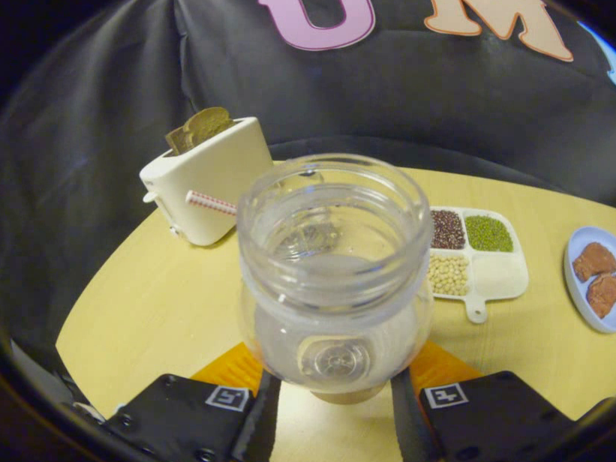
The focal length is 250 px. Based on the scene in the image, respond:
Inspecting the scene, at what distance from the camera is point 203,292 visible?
0.337 meters

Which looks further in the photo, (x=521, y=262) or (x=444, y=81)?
(x=444, y=81)

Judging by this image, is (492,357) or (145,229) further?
(145,229)

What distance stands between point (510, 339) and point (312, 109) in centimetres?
71.1

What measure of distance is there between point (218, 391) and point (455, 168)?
630mm

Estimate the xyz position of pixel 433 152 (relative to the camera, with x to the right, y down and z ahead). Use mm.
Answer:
(297, -222, 514)

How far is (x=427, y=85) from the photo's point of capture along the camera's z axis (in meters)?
0.388

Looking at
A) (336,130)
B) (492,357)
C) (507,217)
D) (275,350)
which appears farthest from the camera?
(336,130)

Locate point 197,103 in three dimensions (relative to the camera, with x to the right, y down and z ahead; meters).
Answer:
(-0.445, -0.561, 0.763)

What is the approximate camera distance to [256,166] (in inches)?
17.57

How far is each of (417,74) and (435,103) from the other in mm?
86

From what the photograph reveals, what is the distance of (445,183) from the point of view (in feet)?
1.225

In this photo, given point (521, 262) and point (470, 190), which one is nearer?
point (521, 262)

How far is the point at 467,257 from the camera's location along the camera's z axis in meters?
0.235

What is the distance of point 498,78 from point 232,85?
0.768m

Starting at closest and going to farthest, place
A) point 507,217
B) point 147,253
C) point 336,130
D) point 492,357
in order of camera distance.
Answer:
1. point 492,357
2. point 507,217
3. point 147,253
4. point 336,130

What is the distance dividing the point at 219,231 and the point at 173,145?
0.660ft

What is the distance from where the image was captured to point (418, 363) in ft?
0.303

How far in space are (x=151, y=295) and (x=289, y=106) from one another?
0.651 meters

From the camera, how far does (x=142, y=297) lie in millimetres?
362

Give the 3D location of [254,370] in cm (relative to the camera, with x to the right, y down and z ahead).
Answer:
(-2.7, 7.4, 9.6)

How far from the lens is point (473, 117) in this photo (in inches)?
15.05

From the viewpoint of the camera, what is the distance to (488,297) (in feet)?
0.641
